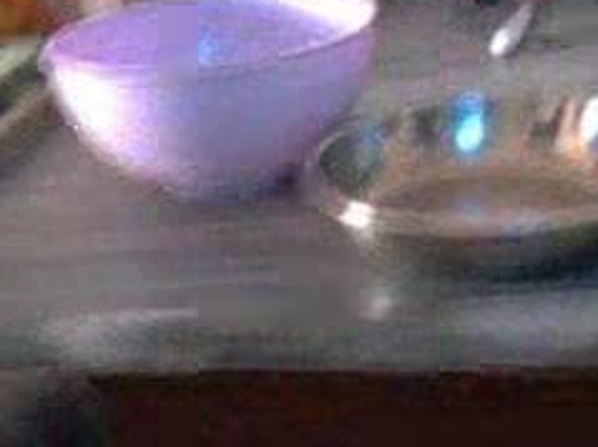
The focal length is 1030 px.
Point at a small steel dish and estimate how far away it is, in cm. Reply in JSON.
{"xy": [478, 184], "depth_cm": 38.9}
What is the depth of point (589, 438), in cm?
32.6
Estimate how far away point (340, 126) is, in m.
0.408
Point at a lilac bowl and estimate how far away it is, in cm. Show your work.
Position in the image: (217, 96)
Endpoints: (64, 113), (366, 78)
Size in the image = √((366 - 64)² + (113 - 78)²) = 304 px
True size ≈ 12.0 cm
Depth = focal length × true size / size in the image = 1030 × 12.0 / 304 = 40.7 cm
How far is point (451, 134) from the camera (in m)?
0.408
